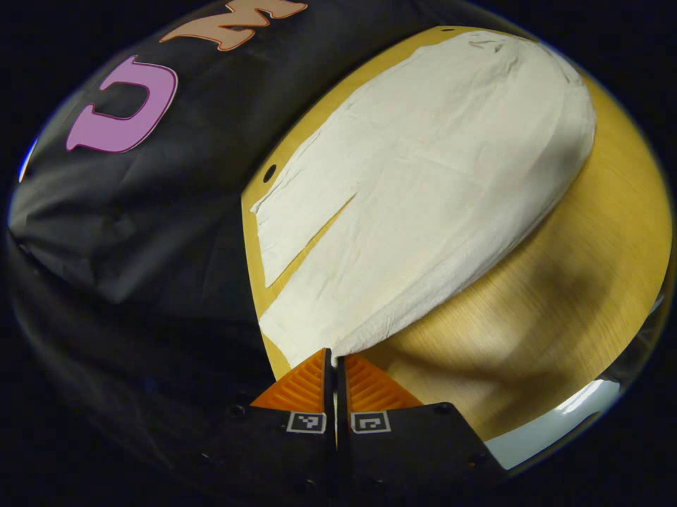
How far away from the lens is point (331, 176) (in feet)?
1.031

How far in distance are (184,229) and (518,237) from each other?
2.490ft

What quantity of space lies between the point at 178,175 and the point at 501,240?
70.1 centimetres

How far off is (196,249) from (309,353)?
1.973ft

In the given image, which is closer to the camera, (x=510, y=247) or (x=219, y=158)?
(x=510, y=247)

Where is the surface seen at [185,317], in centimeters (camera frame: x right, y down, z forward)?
(-56.6, 26.5, 66.5)

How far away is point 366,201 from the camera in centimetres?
24.3

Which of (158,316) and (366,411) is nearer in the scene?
(366,411)

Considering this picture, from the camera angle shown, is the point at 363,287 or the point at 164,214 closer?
the point at 363,287

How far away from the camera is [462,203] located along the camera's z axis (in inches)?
6.26

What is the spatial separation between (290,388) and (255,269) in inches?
13.07

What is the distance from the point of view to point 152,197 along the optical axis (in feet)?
1.515

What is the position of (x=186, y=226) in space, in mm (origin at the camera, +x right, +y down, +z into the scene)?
(-468, -98, 577)

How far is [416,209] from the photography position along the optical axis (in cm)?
19.2

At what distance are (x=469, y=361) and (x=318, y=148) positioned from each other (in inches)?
16.58

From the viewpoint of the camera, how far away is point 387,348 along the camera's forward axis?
0.169 m

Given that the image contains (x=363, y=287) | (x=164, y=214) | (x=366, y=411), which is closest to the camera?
(x=366, y=411)

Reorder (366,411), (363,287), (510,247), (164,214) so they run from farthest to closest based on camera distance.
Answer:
(164,214) > (363,287) > (510,247) > (366,411)

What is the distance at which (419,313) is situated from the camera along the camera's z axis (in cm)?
14.8

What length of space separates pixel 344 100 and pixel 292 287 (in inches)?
18.66

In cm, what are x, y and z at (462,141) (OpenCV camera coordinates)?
(12.1, -12.6, 17.0)

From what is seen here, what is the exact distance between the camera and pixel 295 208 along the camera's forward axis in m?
0.358

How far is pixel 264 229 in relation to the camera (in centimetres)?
41.7
